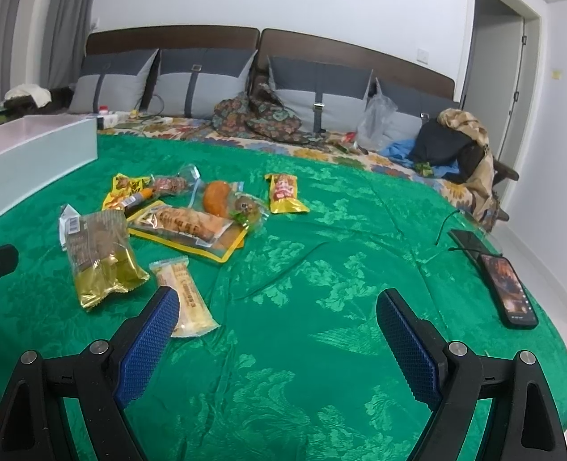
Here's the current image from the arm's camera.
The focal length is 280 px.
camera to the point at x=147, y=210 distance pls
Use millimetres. 331
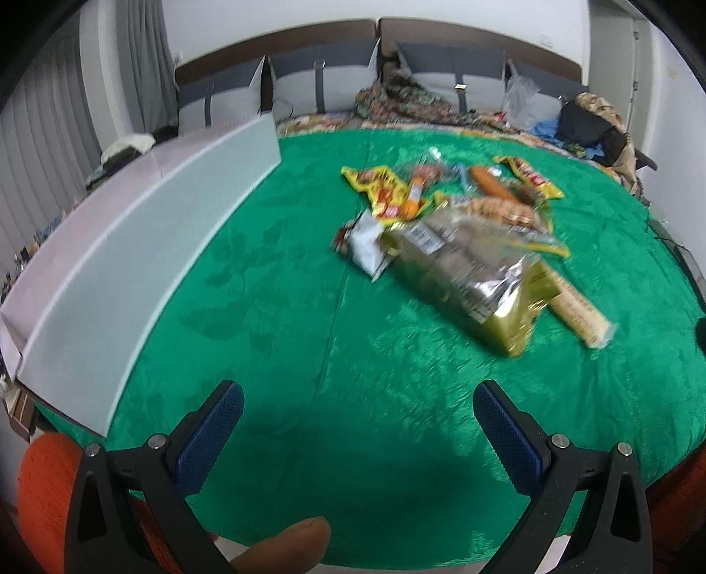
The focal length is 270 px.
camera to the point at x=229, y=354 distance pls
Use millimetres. 181
